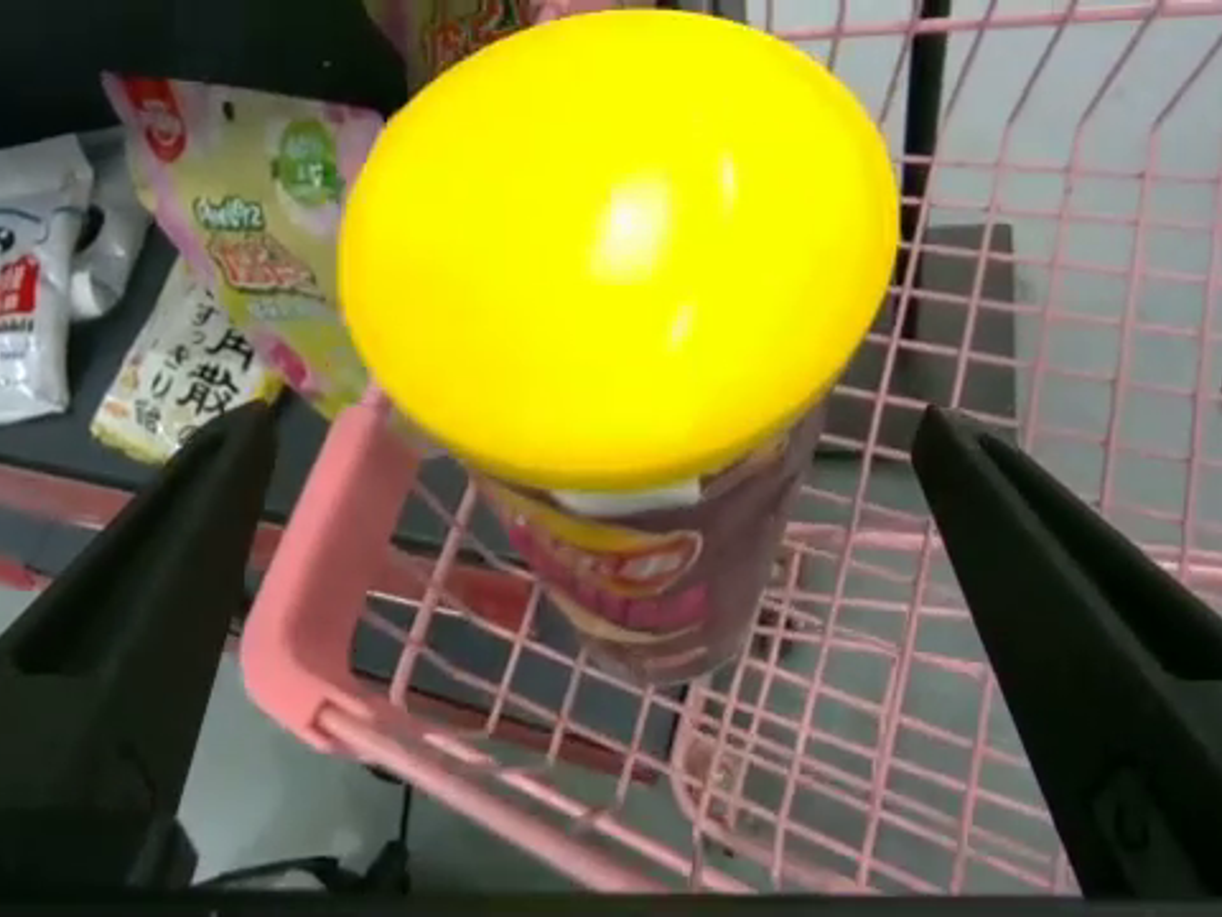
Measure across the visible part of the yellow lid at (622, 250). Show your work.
Physical span ≈ 6.4 cm
Edge pixels: (339, 250), (894, 250)
Apparent span = 894 - 339 = 555 px
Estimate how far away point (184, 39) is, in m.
0.556
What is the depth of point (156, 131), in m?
0.369
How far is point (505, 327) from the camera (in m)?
0.089
